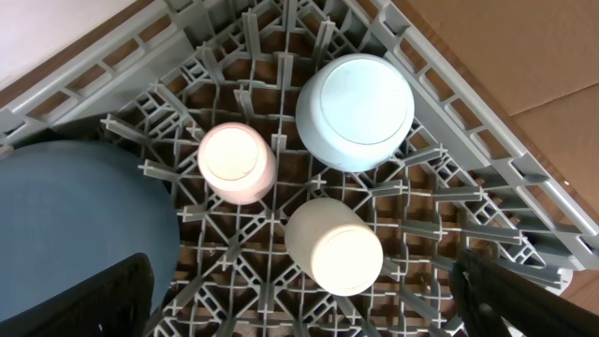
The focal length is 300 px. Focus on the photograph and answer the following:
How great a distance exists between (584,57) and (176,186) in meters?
0.42

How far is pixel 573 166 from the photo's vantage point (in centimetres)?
36.0

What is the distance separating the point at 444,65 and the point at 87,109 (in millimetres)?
351

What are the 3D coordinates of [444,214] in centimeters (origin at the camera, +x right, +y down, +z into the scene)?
(17.6, 5.7, 36.1)

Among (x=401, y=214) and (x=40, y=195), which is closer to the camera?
(x=40, y=195)

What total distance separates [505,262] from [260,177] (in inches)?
12.08

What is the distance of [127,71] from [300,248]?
0.797 feet

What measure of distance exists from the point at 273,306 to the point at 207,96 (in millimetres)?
246

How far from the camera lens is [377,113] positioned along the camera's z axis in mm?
275

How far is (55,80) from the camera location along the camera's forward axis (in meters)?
0.26

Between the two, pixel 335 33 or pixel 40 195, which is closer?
pixel 40 195

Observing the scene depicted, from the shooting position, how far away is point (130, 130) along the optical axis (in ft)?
0.96

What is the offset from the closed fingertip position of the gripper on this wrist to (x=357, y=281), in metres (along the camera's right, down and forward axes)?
(0.046, 0.051, 0.133)

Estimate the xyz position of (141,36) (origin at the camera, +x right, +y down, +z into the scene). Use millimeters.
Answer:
(-147, -124, 286)

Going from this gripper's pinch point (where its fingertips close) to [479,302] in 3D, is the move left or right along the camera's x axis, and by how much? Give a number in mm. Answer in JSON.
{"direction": "right", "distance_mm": 50}

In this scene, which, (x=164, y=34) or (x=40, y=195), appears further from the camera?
(x=164, y=34)

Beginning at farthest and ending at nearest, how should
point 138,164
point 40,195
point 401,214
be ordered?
point 401,214 > point 138,164 > point 40,195

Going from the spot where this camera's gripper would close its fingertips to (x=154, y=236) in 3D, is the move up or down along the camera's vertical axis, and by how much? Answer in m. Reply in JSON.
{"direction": "down", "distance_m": 0.025}

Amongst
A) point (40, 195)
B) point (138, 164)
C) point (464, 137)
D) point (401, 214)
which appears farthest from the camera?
point (401, 214)

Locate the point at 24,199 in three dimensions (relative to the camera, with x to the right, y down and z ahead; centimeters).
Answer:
(-21.7, 2.6, 24.0)

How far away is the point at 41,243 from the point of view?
0.775 feet

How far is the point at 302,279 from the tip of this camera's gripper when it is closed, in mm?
251

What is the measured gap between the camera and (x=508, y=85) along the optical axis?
358 mm

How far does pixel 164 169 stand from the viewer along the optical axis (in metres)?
0.29

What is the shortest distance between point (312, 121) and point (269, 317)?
0.22 meters

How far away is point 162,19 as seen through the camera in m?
0.29

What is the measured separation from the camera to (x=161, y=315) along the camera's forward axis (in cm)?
31.3
